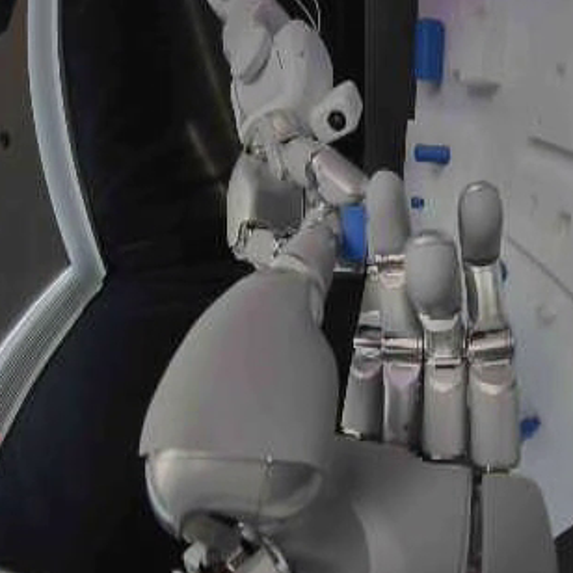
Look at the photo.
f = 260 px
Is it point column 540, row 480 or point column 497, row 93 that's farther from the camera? point column 497, row 93
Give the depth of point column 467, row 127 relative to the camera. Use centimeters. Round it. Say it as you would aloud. eighteen centimetres
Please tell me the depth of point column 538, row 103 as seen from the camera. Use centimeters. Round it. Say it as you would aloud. nine centimetres
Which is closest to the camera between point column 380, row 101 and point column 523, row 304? point column 523, row 304
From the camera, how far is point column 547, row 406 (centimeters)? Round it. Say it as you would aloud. eleven centimetres
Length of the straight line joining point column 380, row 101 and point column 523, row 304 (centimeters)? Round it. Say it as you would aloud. forty-six centimetres
